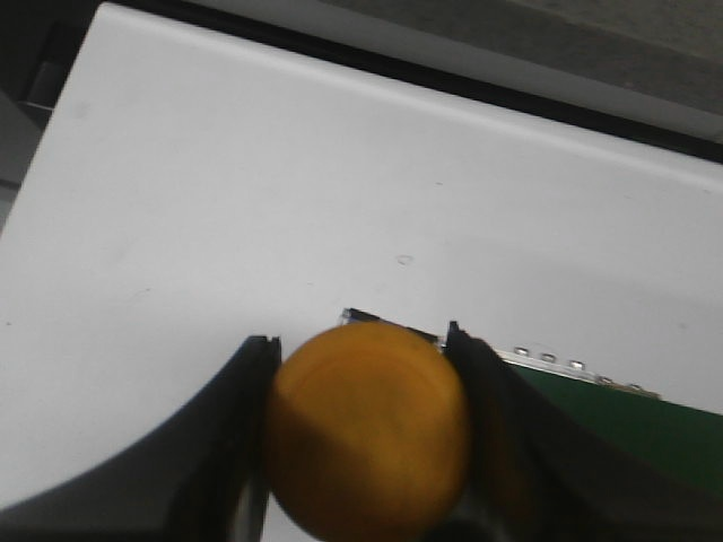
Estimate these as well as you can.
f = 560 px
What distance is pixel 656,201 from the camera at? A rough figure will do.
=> About 36 cm
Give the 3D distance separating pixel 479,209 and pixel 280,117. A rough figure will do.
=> About 14 cm
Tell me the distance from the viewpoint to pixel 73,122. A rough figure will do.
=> About 33 cm
